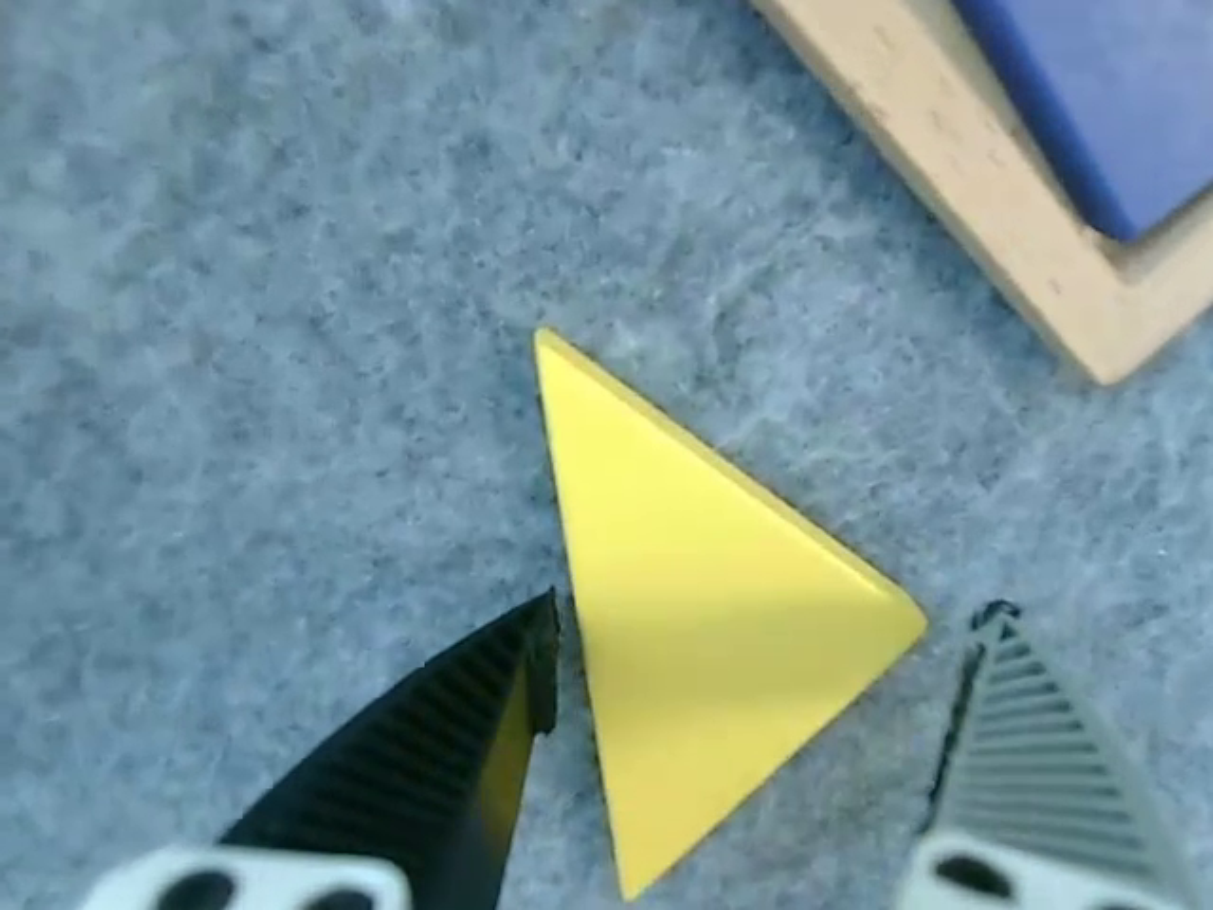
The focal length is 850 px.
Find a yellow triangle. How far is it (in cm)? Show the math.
Location: (734, 626)
Opposite edges: (578, 615), (870, 569)
Span in the image = √((870 - 578)² + (615 - 569)²) = 296 px
True span ≈ 4.2 cm
Depth = focal length × true span / span in the image = 850 × 4.2 / 296 = 12.1 cm
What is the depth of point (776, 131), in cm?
9.8
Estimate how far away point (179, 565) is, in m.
0.121
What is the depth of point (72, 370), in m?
0.107
